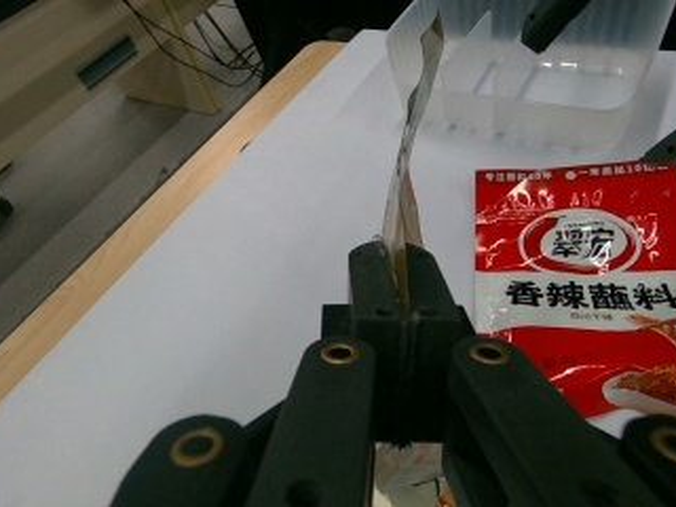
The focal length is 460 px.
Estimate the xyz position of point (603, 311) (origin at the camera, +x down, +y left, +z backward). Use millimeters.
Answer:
(40, -181, -311)

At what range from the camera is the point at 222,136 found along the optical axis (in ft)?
1.986

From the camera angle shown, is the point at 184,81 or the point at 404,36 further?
the point at 184,81

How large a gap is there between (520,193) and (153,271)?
35.0 cm

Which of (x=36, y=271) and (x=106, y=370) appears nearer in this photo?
(x=106, y=370)

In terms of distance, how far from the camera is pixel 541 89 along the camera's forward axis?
1.585 ft

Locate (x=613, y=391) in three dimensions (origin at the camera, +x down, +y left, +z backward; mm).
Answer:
(83, -166, -274)

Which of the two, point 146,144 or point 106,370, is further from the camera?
point 146,144

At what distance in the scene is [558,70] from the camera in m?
0.494

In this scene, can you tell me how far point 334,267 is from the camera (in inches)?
15.82

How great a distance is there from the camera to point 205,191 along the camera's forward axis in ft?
1.664

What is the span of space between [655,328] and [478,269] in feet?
0.407

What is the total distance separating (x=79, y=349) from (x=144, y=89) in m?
1.763

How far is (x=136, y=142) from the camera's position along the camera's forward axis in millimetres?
1775

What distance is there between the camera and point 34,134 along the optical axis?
1296mm

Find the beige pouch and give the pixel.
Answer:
(404, 210)

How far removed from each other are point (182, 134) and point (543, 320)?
1.677 m

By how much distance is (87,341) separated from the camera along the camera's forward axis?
1.359ft
